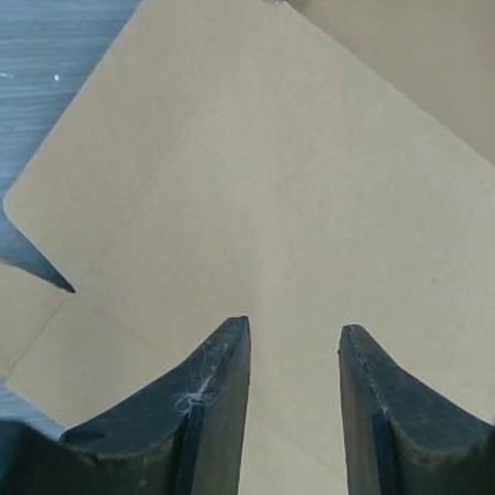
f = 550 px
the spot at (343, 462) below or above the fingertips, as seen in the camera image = Below
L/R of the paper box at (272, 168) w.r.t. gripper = Left
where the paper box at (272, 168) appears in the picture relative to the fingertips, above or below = Above
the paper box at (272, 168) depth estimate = 28.0 cm
